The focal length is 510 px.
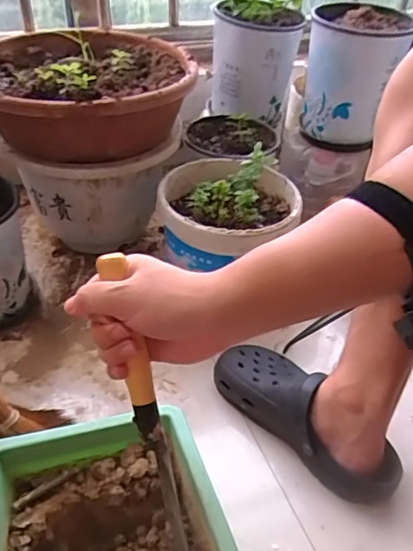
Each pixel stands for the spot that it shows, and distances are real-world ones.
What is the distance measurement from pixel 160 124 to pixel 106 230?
207mm

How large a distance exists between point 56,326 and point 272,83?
55.0 centimetres

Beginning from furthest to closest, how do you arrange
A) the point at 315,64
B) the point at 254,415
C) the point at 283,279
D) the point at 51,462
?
1. the point at 315,64
2. the point at 254,415
3. the point at 51,462
4. the point at 283,279

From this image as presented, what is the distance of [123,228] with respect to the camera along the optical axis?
0.880m

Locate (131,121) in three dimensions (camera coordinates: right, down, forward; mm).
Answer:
(-99, -202, 707)

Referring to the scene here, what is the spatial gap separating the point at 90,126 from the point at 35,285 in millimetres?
284

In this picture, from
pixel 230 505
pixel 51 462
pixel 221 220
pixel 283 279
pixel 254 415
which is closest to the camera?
pixel 283 279

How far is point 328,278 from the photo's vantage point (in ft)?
1.187

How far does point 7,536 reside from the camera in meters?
0.413

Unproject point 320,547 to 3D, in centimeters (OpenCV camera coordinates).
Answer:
(12.6, 30.0, 52.9)

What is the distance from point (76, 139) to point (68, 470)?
1.451 feet

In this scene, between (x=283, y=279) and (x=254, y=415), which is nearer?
(x=283, y=279)

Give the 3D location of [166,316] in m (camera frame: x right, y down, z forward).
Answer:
(-0.028, 0.030, 0.355)

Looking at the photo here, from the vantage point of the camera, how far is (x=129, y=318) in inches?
14.05

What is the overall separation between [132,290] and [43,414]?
0.358m

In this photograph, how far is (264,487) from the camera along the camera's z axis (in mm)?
584

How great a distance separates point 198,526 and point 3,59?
75.8 centimetres

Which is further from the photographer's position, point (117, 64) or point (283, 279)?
point (117, 64)

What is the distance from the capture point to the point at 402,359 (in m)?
0.542

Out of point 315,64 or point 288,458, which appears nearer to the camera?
point 288,458

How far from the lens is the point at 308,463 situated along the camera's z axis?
0.607m

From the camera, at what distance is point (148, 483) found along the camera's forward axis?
46.6 cm

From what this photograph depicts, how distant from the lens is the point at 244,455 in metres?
0.618
